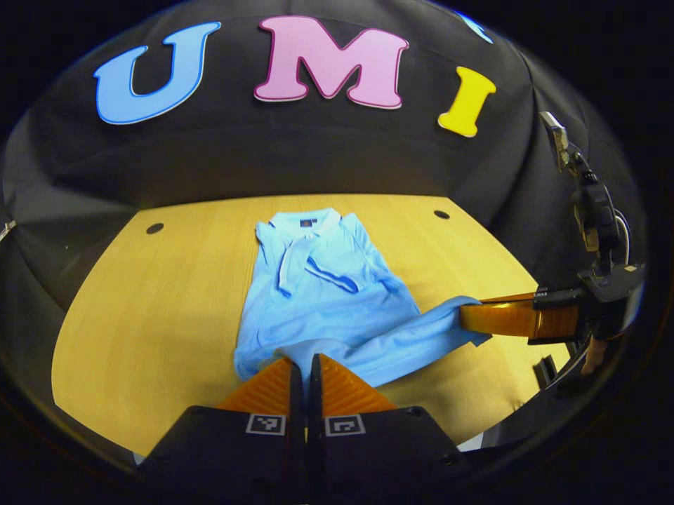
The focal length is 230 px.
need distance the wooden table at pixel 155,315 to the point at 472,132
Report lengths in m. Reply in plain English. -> The point at 472,132 lies at a distance from the wooden table at pixel 155,315 of about 0.941 meters.
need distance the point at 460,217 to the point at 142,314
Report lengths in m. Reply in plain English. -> The point at 142,314 lies at a distance from the point at 460,217 of about 0.841 meters.
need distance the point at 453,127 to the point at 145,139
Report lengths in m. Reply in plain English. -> The point at 145,139 lies at a distance from the point at 453,127 of about 0.817 meters.
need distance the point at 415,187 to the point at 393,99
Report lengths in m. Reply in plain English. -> The point at 393,99 lies at a distance from the point at 415,187 of about 0.333 meters.
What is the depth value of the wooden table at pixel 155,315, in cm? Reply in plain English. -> The wooden table at pixel 155,315 is at a depth of 25.7 centimeters.
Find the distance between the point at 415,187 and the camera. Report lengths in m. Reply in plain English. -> The camera is separated from the point at 415,187 by 0.672 meters.
